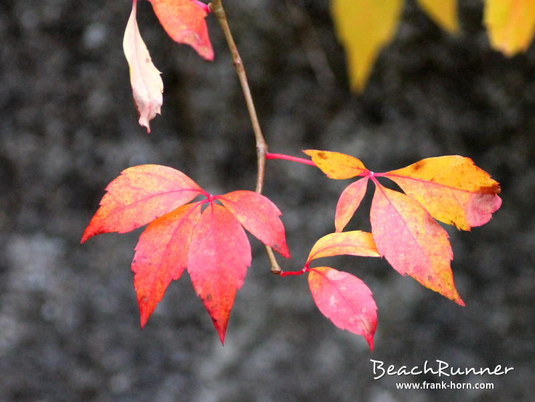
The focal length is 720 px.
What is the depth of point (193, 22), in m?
0.319
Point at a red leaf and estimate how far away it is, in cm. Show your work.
Location: (219, 262)
Edges: (216, 204), (221, 342)
Size in pixels = sqrt((221 - 216)^2 + (342 - 204)^2) = 138 px
True size ≈ 5.7 cm
Depth = focal length * true size / size in pixels = 720 * 5.7 / 138 = 29.7 cm
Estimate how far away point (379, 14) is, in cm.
21.1
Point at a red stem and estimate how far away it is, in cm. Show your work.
Location: (289, 158)
Edges: (265, 154), (315, 163)
Size in pixels = sqrt((315 - 265)^2 + (163 - 154)^2) = 51 px
True size ≈ 2.3 cm
Depth = focal length * true size / size in pixels = 720 * 2.3 / 51 = 32.5 cm
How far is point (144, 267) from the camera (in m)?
0.305
